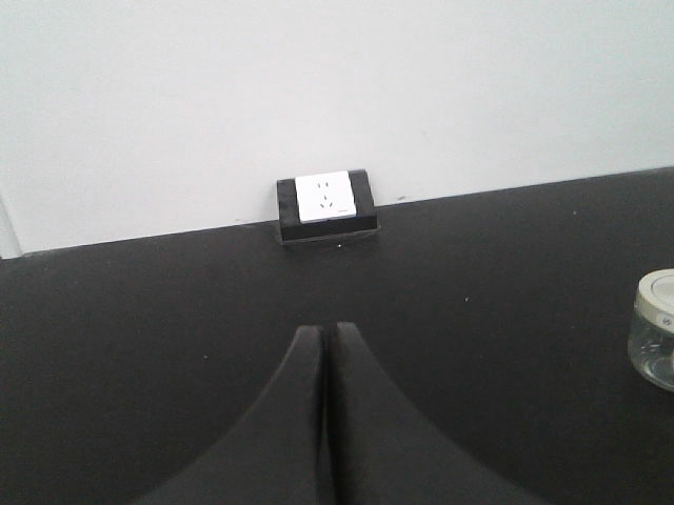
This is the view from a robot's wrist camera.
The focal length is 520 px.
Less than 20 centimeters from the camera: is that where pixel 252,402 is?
no
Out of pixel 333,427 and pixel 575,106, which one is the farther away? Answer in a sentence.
Of pixel 333,427 and pixel 575,106, the more distant from the viewpoint is pixel 575,106.
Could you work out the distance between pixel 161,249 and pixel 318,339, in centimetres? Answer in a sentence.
The actual distance between pixel 161,249 and pixel 318,339 is close to 72.5 centimeters.
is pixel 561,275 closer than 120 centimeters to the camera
yes
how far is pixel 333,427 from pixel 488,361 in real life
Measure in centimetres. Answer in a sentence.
From pixel 488,361 to pixel 333,427 it is 42.1 centimeters.
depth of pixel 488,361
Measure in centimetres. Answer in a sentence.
The distance from the camera to pixel 488,361 is 48.6 centimeters.
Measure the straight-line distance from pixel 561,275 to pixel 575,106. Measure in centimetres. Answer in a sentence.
Between pixel 561,275 and pixel 575,106, the distance is 34.8 centimeters.
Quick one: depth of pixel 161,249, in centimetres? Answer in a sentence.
Measured from the camera, pixel 161,249 is 78.8 centimeters away.
